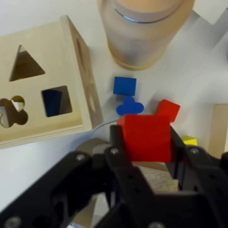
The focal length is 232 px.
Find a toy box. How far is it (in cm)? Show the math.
Position in the image: (30, 89)
Edge pixels: (20, 31), (45, 138)
Apparent size = √((45 − 20)² + (138 − 31)²) = 110 px
Physical size ≈ 13.7 cm
Distance from the camera = focal length × physical size / apparent size = 232 × 13.7 / 110 = 28.9 cm
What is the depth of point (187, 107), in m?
0.40
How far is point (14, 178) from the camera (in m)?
0.44
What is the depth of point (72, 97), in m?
0.28
